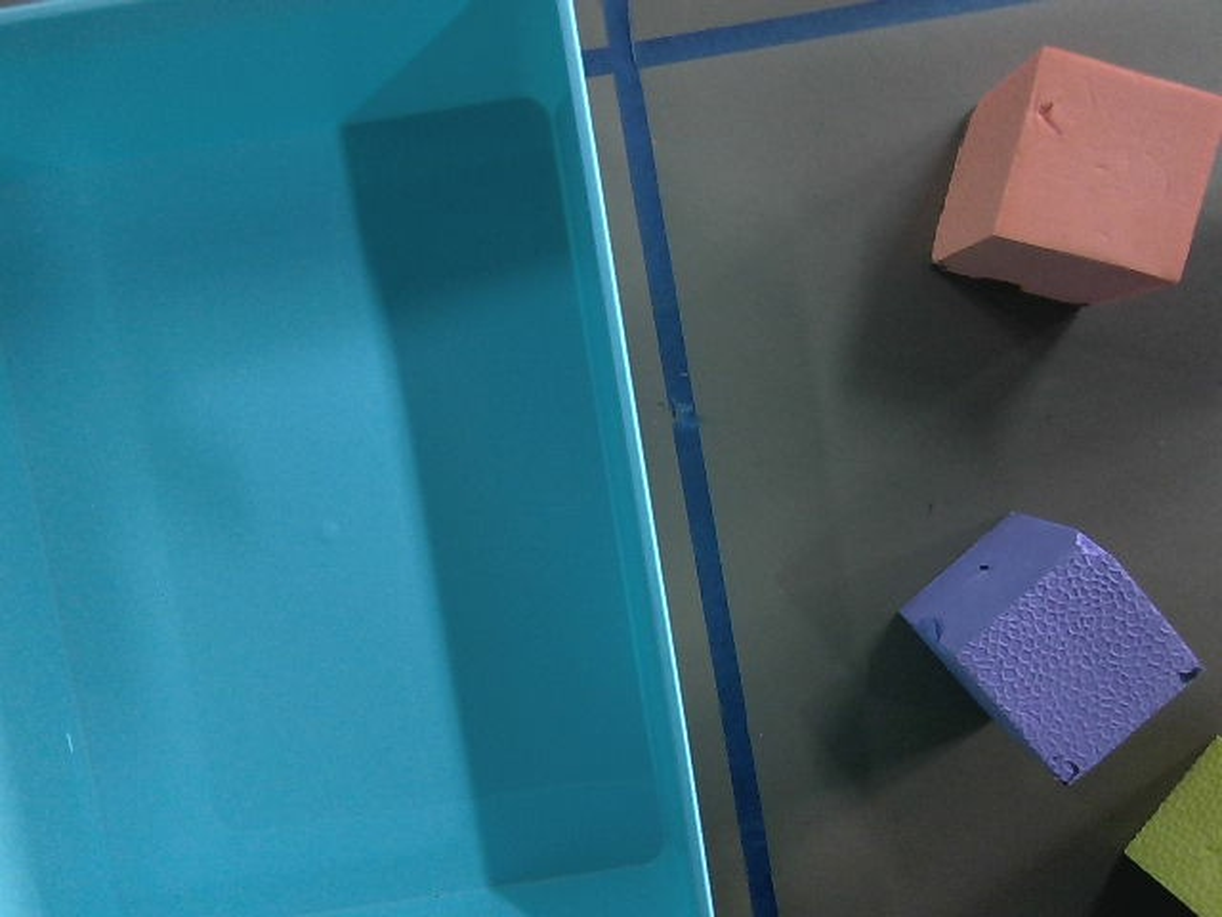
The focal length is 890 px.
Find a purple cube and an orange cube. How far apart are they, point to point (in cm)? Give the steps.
Purple cube: at (1037, 619), depth ≈ 29.2 cm
Orange cube: at (1083, 163), depth ≈ 28.0 cm
Gap across the image ≈ 14.7 cm
Depth gap = 29.2 − 28.0 = 1.2 cm
Straight-line distance = √(gap across the image² + depth gap²) = √(14.7² + 1.2²) = 14.7 cm
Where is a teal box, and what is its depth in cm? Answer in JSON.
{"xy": [337, 660], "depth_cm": 34.6}
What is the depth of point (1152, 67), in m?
0.33
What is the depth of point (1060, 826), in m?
0.36
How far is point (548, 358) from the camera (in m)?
0.34
